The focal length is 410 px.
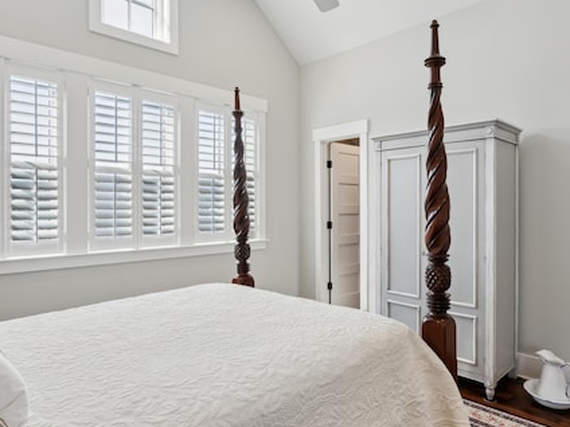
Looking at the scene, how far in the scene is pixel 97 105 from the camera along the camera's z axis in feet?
11.3

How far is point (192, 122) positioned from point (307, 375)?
3099mm

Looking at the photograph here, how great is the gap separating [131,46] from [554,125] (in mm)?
3458

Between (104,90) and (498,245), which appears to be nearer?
(498,245)

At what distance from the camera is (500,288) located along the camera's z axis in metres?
2.74

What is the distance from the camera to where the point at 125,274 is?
3579mm

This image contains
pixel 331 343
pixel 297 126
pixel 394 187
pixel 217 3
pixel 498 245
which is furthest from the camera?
pixel 297 126

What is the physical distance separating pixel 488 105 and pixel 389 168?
3.19 feet

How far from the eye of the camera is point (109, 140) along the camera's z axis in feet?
11.5

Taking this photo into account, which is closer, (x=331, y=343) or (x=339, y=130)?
(x=331, y=343)

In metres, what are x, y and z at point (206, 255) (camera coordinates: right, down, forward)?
(-0.73, 0.41, 4.07)

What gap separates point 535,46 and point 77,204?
12.1ft

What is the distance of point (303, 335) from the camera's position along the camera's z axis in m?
1.69

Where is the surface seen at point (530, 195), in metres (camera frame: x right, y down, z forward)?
(1.90, -0.14, 2.91)

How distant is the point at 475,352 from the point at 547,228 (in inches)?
42.4

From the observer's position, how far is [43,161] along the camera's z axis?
321cm

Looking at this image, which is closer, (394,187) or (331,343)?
(331,343)

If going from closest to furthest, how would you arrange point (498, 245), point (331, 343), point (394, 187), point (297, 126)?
1. point (331, 343)
2. point (498, 245)
3. point (394, 187)
4. point (297, 126)

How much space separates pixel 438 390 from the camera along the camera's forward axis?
1767mm

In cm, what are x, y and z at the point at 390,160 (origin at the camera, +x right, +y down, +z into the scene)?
(88, -44, 328)

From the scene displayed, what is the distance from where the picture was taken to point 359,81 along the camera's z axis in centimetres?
421

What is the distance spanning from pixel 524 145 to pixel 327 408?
103 inches

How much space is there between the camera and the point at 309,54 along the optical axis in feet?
15.2
